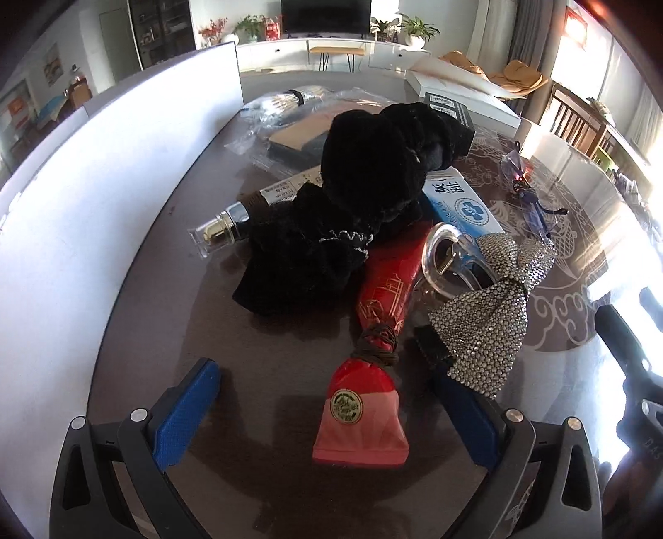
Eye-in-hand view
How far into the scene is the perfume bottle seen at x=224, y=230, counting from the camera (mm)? The depth is 127 millimeters.
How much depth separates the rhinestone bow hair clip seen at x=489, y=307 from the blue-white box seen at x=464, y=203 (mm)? About 49 millimeters further away.
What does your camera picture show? It shows a cluttered group of small personal items and packages on a glossy dark table in a home, with my gripper in the foreground.
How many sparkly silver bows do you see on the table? Just one.
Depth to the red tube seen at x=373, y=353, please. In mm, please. 101 millimeters from the camera.
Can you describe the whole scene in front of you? I'm looking at a shiny dark table with a pile of small items on it, including a black velvety scrunchie-like item, a red tube with a pink end, a sparkly bow and some packages. My gripper's fingers reach in from the lower edge of the view. Behind the table is a bright living room with a TV on a white cabinet, potted plants and a wooden chair.
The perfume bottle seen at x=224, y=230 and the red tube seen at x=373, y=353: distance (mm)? Around 97 millimeters, point to point.
